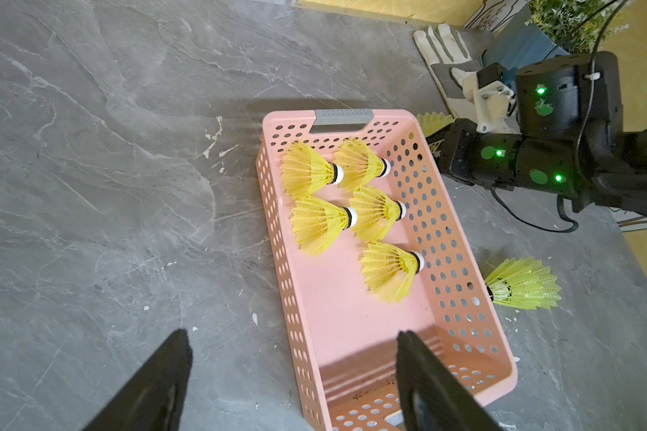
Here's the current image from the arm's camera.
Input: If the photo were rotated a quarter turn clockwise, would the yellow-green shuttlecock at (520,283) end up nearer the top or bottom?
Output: bottom
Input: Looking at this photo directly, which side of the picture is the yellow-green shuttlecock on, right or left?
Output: right
